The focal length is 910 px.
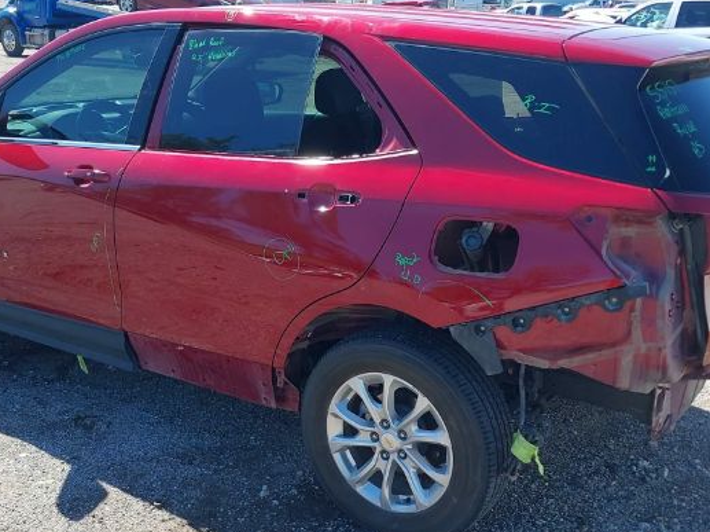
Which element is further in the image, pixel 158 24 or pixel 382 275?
pixel 158 24

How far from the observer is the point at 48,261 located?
4.29 m

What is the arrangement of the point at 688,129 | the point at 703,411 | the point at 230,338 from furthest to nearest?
the point at 703,411, the point at 230,338, the point at 688,129

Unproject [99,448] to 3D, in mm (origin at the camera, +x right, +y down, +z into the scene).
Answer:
(-1172, 838, 4166)

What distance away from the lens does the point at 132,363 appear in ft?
13.7

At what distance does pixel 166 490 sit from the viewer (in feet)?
12.6

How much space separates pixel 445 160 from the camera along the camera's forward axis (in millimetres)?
3239

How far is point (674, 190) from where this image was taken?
9.77ft

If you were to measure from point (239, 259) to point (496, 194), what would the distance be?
3.56 feet

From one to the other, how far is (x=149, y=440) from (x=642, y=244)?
2.45 meters

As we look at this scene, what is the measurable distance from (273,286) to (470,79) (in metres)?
1.08

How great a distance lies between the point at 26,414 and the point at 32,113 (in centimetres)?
149

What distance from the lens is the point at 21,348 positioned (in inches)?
208

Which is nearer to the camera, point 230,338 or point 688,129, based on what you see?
point 688,129

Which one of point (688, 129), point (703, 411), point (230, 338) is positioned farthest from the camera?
point (703, 411)

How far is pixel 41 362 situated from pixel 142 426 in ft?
3.50

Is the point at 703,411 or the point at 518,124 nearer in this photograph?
the point at 518,124

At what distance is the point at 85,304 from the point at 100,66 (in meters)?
1.14

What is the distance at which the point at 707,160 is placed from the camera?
124 inches

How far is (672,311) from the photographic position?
9.85 feet

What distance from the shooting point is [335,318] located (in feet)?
11.6

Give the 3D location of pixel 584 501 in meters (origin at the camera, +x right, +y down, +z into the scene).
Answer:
(0.95, 0.98, 3.78)

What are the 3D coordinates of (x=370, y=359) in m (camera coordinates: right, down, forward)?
(0.06, 0.34, 3.36)
